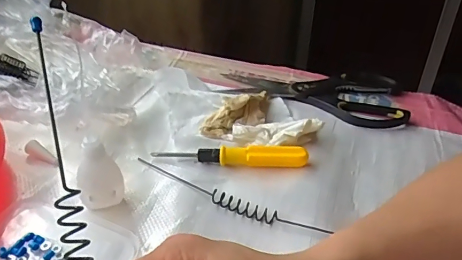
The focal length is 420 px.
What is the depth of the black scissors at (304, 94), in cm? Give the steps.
Opposite edges: (220, 74), (409, 112)
Physical size parallel to the image plane ≈ 23.1 cm
Size in pixels = √((409 − 220)² + (112 − 74)²) = 193 px
Distance from the camera = focal length × physical size ÷ size in pixels = 420 × 23.1 ÷ 193 = 50.3 cm
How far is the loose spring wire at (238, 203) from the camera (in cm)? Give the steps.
Opposite edges: (139, 161), (331, 234)
Physical size parallel to the image plane ≈ 17.5 cm
Size in pixels = √((331 − 139)² + (234 − 161)²) = 205 px
Distance from the camera = focal length × physical size ÷ size in pixels = 420 × 17.5 ÷ 205 = 35.9 cm
